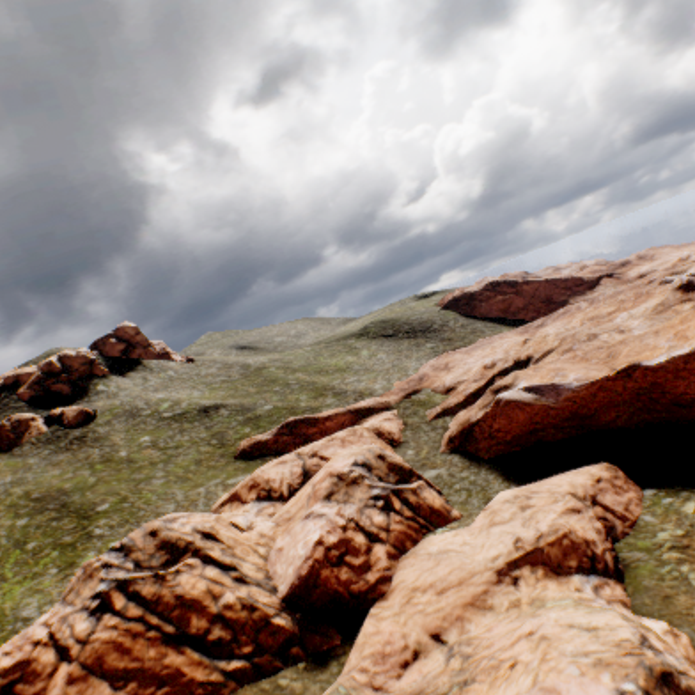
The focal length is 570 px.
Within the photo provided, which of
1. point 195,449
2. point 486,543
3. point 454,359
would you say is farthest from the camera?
point 454,359

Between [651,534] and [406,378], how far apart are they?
3927 cm

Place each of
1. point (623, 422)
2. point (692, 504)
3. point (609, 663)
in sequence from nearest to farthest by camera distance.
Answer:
point (609, 663)
point (692, 504)
point (623, 422)

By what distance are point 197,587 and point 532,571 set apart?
63.5 feet

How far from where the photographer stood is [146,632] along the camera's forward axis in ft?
100

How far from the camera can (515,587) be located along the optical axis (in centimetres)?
3119

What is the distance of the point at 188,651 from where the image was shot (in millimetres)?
30446

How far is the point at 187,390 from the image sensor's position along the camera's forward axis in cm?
7949

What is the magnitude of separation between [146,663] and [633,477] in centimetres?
3561

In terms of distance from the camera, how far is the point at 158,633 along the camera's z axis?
3063 cm

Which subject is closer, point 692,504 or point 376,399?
point 692,504

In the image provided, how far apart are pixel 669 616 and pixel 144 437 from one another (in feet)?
182

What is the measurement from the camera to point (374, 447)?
149 feet

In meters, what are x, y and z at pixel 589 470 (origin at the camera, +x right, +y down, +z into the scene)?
(17.94, 9.26, 41.20)

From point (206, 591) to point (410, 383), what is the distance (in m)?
41.0

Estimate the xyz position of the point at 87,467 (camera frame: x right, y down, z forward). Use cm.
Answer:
(-2769, 1303, 6122)

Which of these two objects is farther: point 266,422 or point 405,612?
point 266,422

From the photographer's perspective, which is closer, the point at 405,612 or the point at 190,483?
the point at 405,612

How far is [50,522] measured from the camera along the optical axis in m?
51.2

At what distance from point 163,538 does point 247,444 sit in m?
25.4

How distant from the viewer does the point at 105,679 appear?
28.6 meters

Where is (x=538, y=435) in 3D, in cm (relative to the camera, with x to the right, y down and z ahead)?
(1698, 797, 4971)

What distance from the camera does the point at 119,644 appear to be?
2986cm
